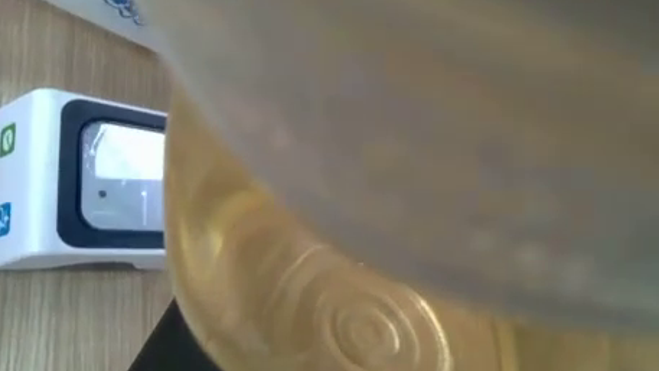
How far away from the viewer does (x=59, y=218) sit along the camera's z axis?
0.254 m

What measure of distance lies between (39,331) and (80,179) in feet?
0.319

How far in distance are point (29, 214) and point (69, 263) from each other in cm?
4.6

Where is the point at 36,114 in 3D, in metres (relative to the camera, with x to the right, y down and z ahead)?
(-0.156, -0.038, 0.262)

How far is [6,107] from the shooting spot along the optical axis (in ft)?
0.903

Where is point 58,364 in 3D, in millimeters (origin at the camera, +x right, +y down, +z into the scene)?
(-161, 107, 289)

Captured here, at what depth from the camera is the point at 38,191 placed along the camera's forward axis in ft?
0.822

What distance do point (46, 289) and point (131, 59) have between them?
183 millimetres

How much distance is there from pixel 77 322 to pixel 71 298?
1.6 centimetres

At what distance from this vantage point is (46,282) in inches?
11.63

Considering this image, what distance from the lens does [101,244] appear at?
0.265 meters

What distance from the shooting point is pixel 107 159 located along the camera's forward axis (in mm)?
281

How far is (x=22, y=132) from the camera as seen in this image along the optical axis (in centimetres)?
26.2

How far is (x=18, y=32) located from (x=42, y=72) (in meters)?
0.028

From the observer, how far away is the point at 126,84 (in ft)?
1.217

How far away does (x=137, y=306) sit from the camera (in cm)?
33.7

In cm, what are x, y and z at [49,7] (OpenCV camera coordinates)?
(-19.2, -12.2, 33.7)

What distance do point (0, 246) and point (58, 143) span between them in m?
0.059
